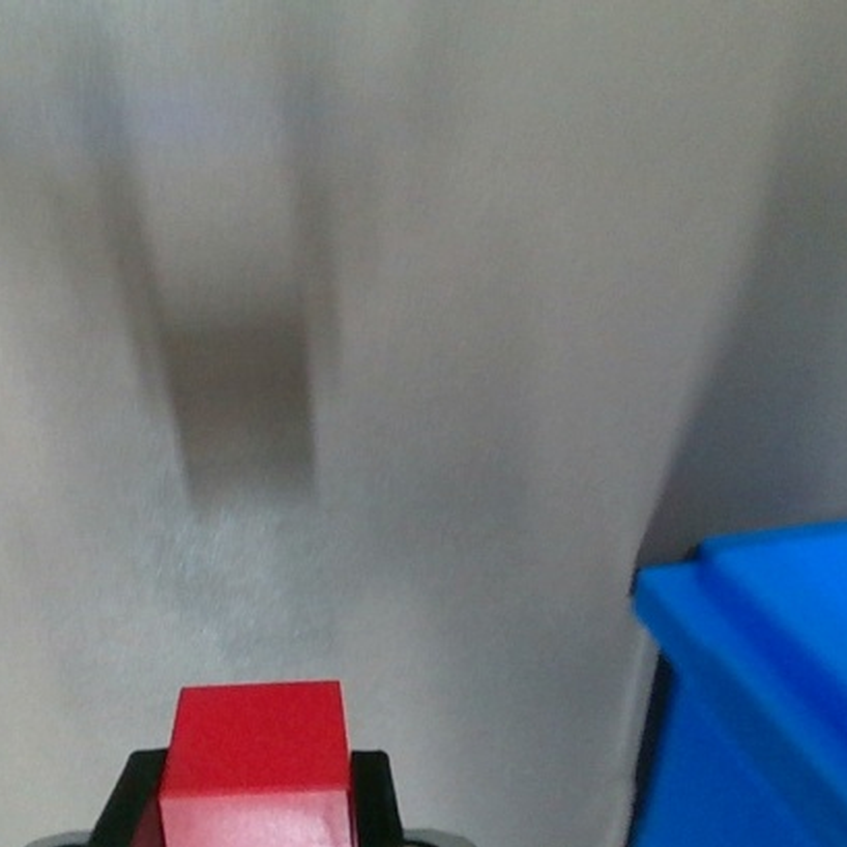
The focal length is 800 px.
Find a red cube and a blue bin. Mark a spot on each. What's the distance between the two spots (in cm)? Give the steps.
Red cube: pixel (257, 771), depth ≈ 14.9 cm
Blue bin: pixel (800, 837), depth ≈ 20.1 cm
Offset across the image ≈ 13.8 cm
Depth offset = 20.1 - 14.9 = 5.2 cm
Total distance = √(offset across the image² + depth offset²) = √(13.8² + 5.2²) = 14.7 cm
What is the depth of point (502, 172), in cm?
19.3
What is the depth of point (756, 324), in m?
0.221
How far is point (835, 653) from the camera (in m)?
0.203
